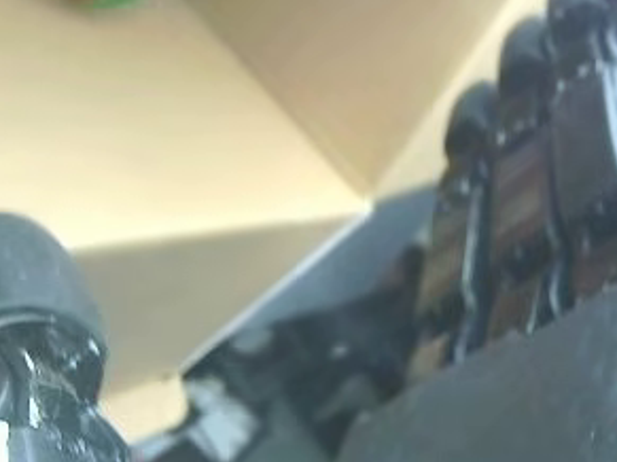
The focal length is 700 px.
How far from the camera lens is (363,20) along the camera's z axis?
0.27 metres

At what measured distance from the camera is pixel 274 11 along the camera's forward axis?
0.29 m

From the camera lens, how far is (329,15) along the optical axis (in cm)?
27.7

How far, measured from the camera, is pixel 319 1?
28.0 cm
